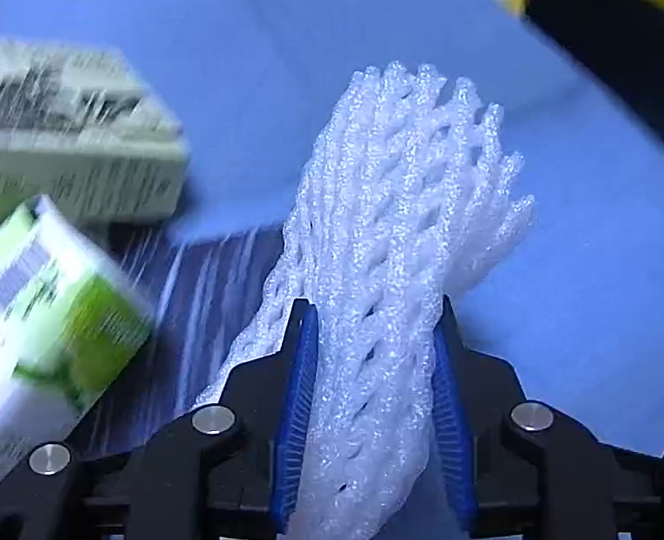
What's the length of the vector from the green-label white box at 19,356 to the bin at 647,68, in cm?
53.4
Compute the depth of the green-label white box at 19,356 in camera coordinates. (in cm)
12.6
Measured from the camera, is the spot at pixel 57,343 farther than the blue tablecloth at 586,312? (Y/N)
N.
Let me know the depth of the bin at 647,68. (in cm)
42.5
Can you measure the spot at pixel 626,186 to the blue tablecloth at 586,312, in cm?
7.2
